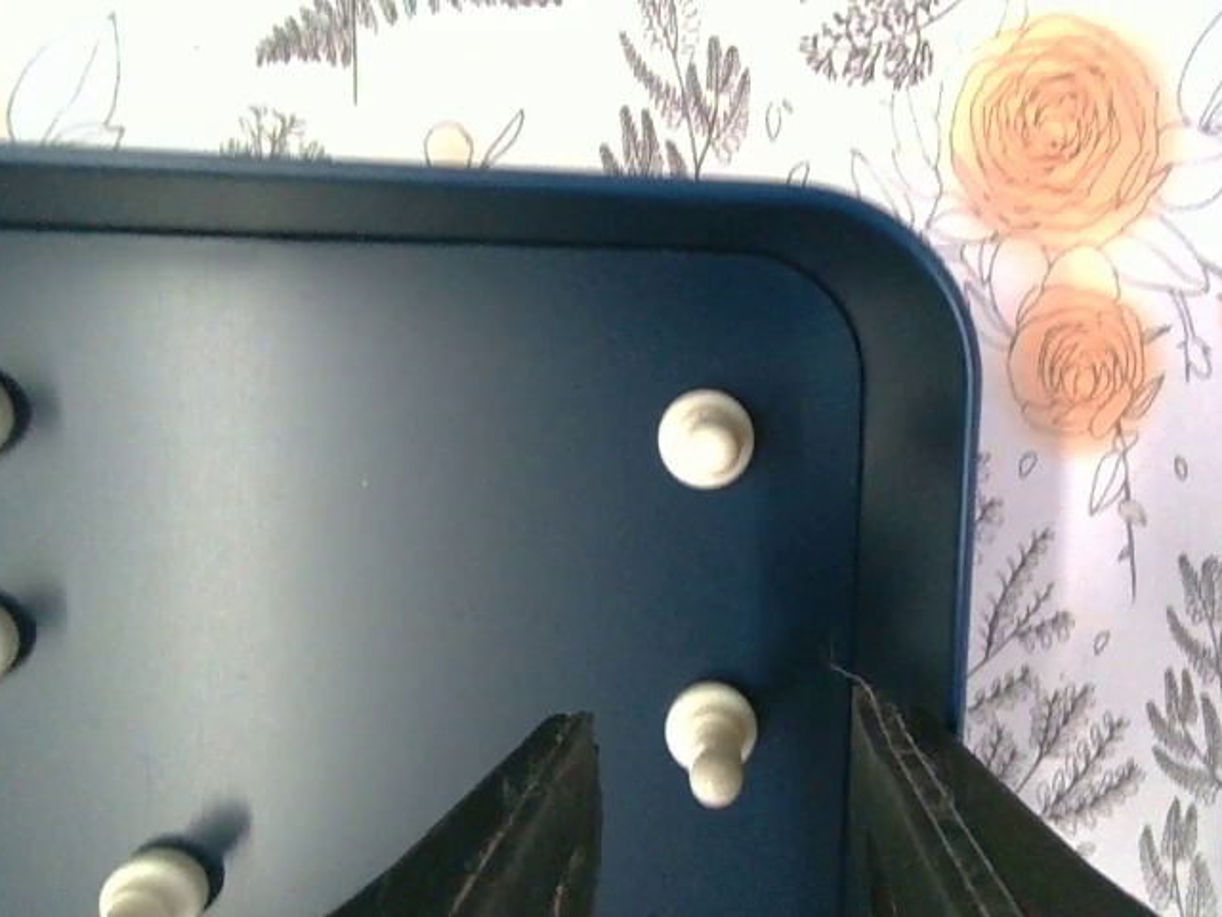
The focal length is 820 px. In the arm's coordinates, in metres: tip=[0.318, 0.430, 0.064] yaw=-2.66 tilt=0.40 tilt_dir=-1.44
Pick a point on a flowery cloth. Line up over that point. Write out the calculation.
Flowery cloth: pixel (1203, 180)
Spot straight below the gripper: (707, 640)
Offset right in the picture ≈ 0.091 m
Offset up in the picture ≈ 0.081 m
Picture right, in the arm's axes = (cos(yaw), sin(yaw)) = (cos(-2.66), sin(-2.66)) = (-0.886, -0.463)
Picture up, in the arm's axes = (-sin(yaw), cos(yaw)) = (0.463, -0.886)
Move = offset right × picture right + offset up × picture up = 0.091 × (-0.886, -0.463) + 0.081 × (0.463, -0.886) = (-0.043, -0.114) m
Goal = tip + move = (0.318, 0.430) + (-0.043, -0.114) = (0.275, 0.316) m
Distance to move = √((-0.043)² + (-0.114)²) = 0.122 m
Lined up already (within 0.02 m)? 0.122 ≥ 0.02, so no
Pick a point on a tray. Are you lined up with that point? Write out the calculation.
Tray: pixel (344, 545)
Spot straight below the gripper: (707, 640)
Offset right in the picture ≈ -0.061 m
Offset up in the picture ≈ 0.019 m
Picture right, in the arm's axes = (cos(yaw), sin(yaw)) = (cos(-2.66), sin(-2.66)) = (-0.886, -0.463)
Picture up, in the arm's axes = (-sin(yaw), cos(yaw)) = (0.463, -0.886)
Move = offset right × picture right + offset up × picture up = -0.061 × (-0.886, -0.463) + 0.019 × (0.463, -0.886) = (0.063, 0.011) m
Goal = tip + move = (0.318, 0.430) + (0.063, 0.011) = (0.381, 0.441) m
Distance to move = √(0.063² + 0.011²) = 0.064 m
Lined up (within 0.02 m)? 0.064 ≥ 0.02, so no
